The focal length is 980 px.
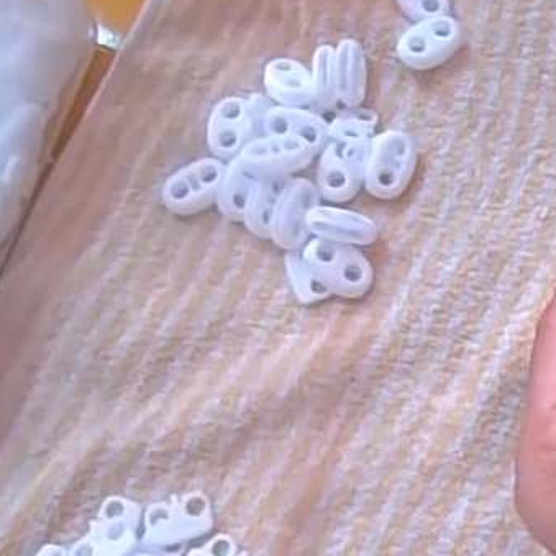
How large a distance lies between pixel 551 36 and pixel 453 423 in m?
0.132

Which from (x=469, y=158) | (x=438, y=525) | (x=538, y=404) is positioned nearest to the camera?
(x=538, y=404)

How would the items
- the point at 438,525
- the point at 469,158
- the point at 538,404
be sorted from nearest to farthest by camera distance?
1. the point at 538,404
2. the point at 438,525
3. the point at 469,158

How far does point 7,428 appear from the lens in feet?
1.019

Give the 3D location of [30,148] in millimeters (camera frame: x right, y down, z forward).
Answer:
(-76, -40, 311)

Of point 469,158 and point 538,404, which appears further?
point 469,158

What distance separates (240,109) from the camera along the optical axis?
1.046 feet

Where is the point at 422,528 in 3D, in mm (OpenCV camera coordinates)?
(41, 69, 279)

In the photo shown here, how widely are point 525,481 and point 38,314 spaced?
15.5cm

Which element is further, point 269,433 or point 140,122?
point 140,122

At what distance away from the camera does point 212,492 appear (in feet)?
0.959

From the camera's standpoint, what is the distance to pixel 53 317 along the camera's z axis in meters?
0.309

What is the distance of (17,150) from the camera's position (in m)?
0.305

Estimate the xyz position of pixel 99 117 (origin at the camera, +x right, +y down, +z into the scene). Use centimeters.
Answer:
(-5.9, -5.4, 33.2)

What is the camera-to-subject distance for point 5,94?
0.990 feet

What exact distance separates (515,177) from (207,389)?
0.376 ft

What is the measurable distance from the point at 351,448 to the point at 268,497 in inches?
1.07

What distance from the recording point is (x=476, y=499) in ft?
0.913

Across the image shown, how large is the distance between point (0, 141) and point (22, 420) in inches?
3.29

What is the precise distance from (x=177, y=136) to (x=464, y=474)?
0.462 ft

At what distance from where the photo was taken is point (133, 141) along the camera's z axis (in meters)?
0.328

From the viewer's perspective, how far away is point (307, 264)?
30.1 centimetres

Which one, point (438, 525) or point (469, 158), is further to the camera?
point (469, 158)
